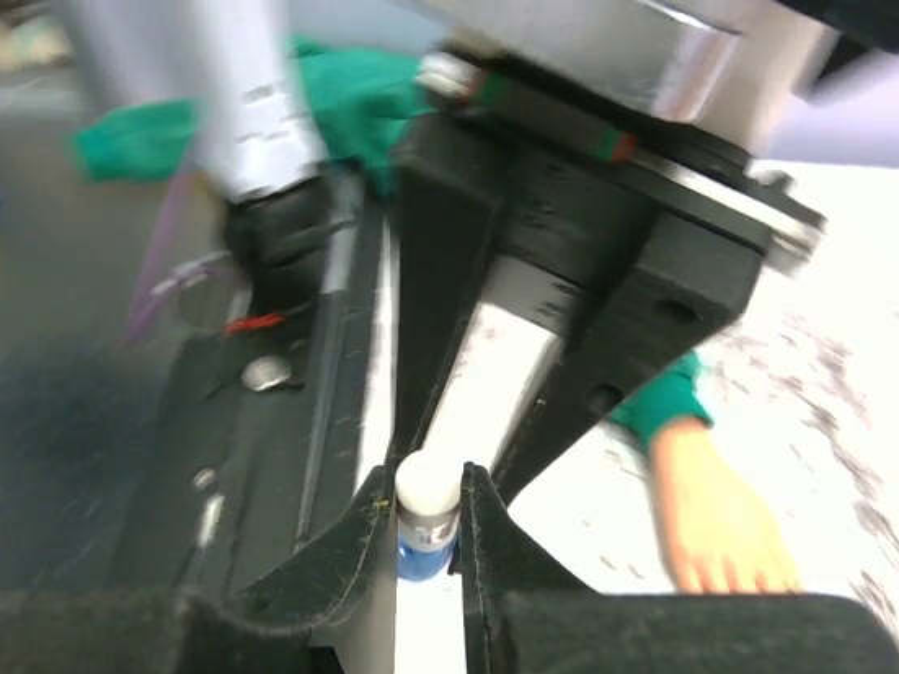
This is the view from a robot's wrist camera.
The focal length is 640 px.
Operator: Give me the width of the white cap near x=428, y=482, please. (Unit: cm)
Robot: 1.5
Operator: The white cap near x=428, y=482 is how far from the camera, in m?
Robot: 0.138
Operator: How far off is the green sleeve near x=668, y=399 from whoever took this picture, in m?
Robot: 0.470
